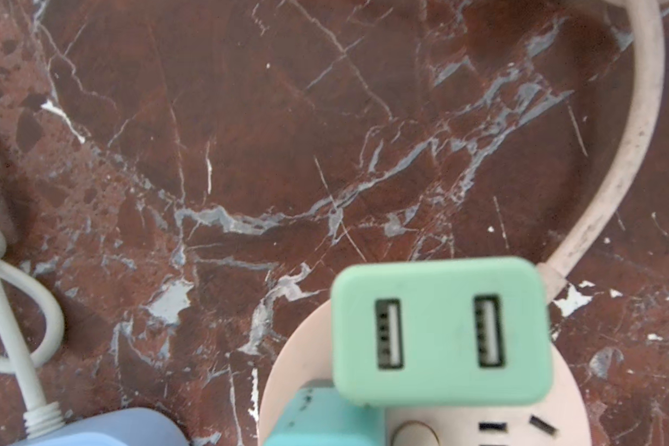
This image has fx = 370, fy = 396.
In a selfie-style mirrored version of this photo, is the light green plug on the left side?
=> Yes.
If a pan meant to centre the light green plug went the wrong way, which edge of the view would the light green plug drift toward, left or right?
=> Right.
